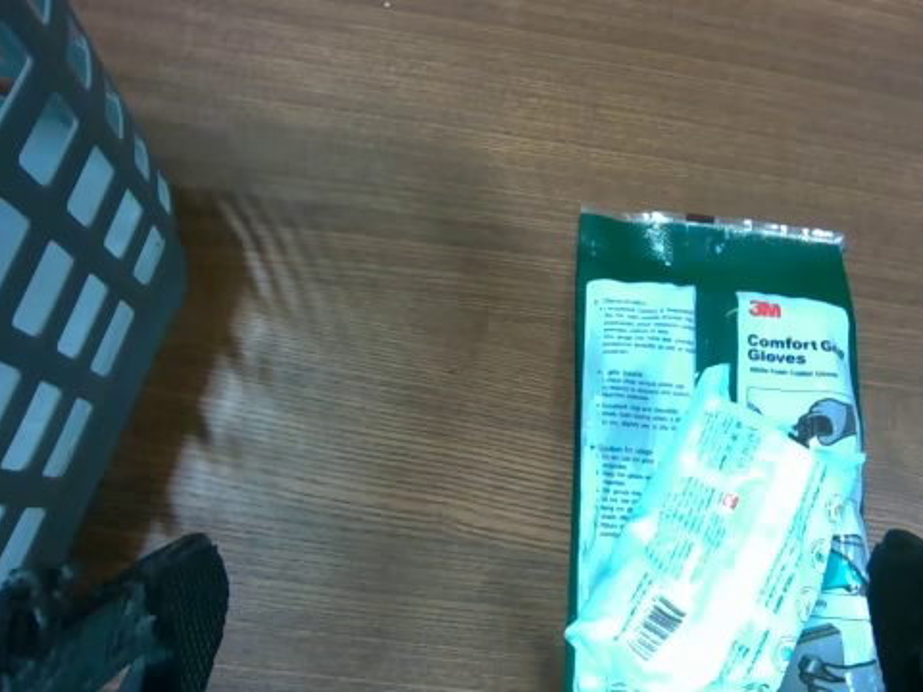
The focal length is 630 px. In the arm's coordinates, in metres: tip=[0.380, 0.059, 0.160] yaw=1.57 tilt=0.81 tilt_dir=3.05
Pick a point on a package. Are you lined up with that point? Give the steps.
Package: at (697, 608)
Spot straight below the gripper: (507, 573)
Offset right in the picture ≈ 0.067 m
Offset up in the picture ≈ -0.011 m
Picture right, in the arm's axes = (cos(yaw), sin(yaw)) = (cos(1.57), sin(1.57)) = (0.001, 1.000)
Picture up, in the arm's axes = (-sin(yaw), cos(yaw)) = (-1.000, 0.001)
Move = offset right * picture right + offset up * picture up = 0.067 * (0.001, 1.000) + (-0.011) * (-1.000, 0.001) = (0.011, 0.067) m
Target = tip + move = (0.380, 0.059) + (0.011, 0.067) = (0.391, 0.126) m
Distance to move = sqrt(0.011^2 + 0.067^2) = 0.068 m
Lined up (within 0.02 m)? 0.068 >= 0.02, so no
